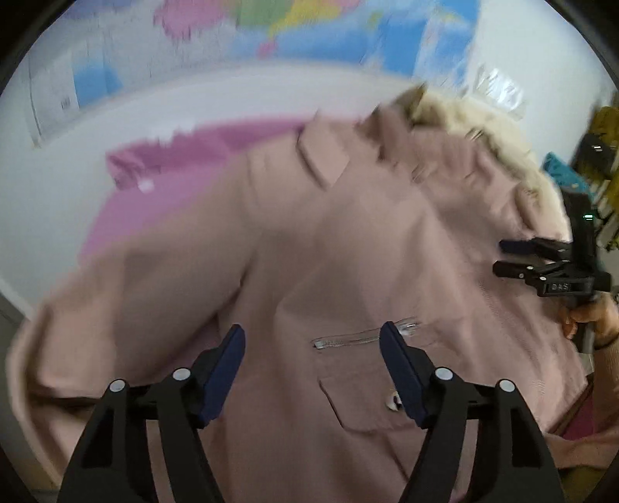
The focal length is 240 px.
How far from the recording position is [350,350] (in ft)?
0.56

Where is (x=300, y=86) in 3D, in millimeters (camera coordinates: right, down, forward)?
(-16, -299, 315)

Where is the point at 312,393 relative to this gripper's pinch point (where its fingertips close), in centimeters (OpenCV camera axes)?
(0.2, 5.6, 1.9)

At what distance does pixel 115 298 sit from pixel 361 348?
229mm

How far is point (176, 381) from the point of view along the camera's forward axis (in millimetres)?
66

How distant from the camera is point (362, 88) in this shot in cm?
33.0

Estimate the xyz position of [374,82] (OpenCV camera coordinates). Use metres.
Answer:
(0.117, -0.329, 0.322)

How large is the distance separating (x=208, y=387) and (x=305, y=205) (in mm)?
216

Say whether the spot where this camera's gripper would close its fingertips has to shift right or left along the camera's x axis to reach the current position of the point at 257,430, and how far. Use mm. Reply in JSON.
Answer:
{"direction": "left", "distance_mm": 35}

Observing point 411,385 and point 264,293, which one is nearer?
point 411,385

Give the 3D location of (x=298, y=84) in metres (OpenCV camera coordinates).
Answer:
(-0.020, -0.302, 0.311)

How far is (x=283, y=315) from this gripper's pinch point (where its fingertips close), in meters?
0.06

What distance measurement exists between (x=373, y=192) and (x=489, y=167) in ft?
0.74

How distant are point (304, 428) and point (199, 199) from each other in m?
0.26

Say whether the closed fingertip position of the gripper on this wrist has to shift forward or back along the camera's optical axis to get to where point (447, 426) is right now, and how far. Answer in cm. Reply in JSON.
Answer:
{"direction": "back", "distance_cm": 8.4}

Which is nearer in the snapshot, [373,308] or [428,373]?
[428,373]

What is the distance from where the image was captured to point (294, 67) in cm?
28.8

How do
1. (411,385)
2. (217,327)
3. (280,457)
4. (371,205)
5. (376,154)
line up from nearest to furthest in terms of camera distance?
1. (411,385)
2. (280,457)
3. (217,327)
4. (371,205)
5. (376,154)

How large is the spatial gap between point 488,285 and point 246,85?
1.490ft

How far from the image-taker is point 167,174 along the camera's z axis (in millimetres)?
335

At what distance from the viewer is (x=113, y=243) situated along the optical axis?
211 millimetres

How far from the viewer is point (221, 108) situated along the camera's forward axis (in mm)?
315

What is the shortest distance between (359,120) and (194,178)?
12.35 inches

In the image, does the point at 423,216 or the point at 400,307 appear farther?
the point at 423,216

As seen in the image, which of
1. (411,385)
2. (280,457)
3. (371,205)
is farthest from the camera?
(371,205)

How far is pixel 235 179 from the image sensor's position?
0.822ft

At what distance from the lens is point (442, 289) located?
0.21 meters
